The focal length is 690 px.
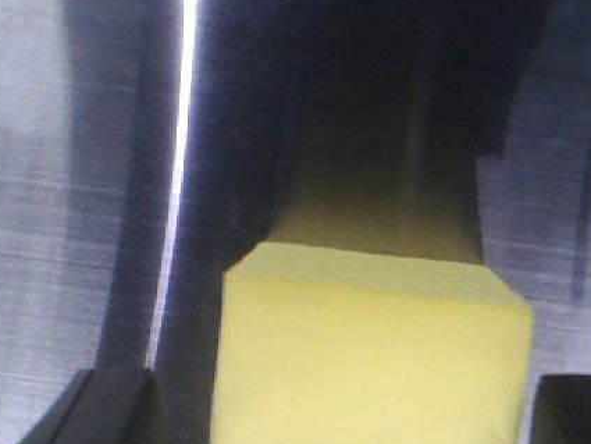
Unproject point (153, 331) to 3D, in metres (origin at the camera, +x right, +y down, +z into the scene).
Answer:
(-0.039, 0.030, 0.190)

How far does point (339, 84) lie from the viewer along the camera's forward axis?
0.178 m

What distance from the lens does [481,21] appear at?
0.172m

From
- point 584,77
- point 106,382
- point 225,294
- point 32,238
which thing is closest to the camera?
point 106,382

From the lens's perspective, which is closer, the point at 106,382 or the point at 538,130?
the point at 106,382

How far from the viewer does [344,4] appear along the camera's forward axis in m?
0.175

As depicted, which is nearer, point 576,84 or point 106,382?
point 106,382

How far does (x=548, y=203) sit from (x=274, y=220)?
7.1cm

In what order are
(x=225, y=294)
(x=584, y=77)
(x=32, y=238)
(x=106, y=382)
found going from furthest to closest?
1. (x=32, y=238)
2. (x=584, y=77)
3. (x=225, y=294)
4. (x=106, y=382)

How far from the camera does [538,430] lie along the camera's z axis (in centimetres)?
10.7

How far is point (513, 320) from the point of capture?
11.9 cm

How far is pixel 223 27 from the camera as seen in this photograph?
0.179m

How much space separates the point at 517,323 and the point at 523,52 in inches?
3.25

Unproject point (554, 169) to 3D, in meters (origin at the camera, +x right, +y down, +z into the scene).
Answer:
(0.066, -0.014, 0.174)

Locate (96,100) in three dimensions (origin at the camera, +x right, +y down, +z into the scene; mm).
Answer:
(-52, -32, 185)

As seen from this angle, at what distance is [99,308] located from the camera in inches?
7.51

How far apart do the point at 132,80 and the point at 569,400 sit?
133 mm

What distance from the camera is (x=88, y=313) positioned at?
0.191m

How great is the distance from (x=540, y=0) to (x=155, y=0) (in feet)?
0.318

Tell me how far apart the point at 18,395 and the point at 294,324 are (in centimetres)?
10.9

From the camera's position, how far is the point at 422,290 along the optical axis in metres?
0.128

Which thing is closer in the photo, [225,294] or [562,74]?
[225,294]

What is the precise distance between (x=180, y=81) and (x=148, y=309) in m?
0.062
